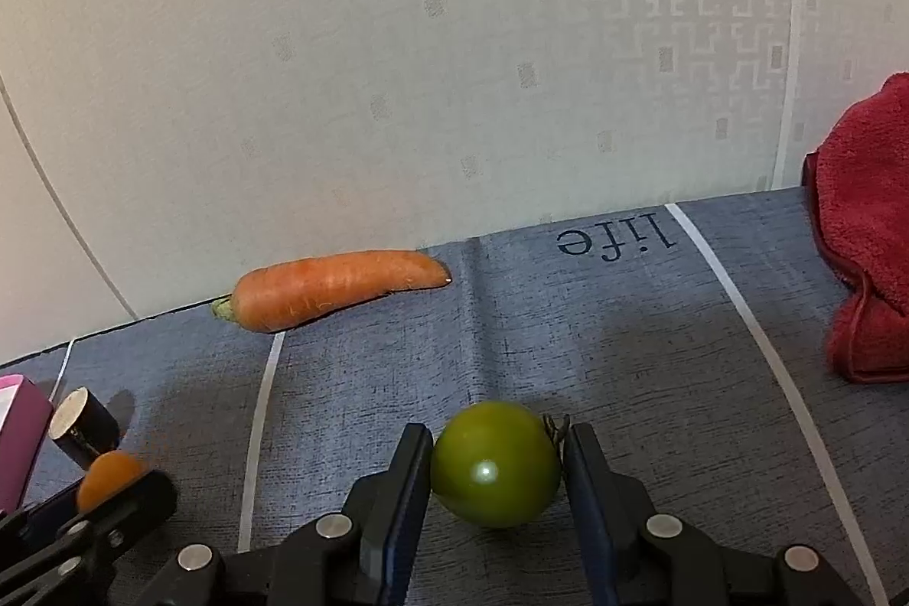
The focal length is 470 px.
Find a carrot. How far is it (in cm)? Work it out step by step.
Pixel: (271, 299)
Edge pixels: (321, 257), (335, 309)
Size in the image = √((335 - 321)² + (309 - 257)²) = 54 px
Physical size ≈ 2.3 cm
Distance = focal length × physical size / size in the image = 470 × 2.3 / 54 = 20.0 cm
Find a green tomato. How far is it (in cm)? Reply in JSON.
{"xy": [496, 458], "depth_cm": 10.4}
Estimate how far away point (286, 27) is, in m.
0.146
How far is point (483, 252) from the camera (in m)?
0.217
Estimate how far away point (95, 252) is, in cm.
19.6
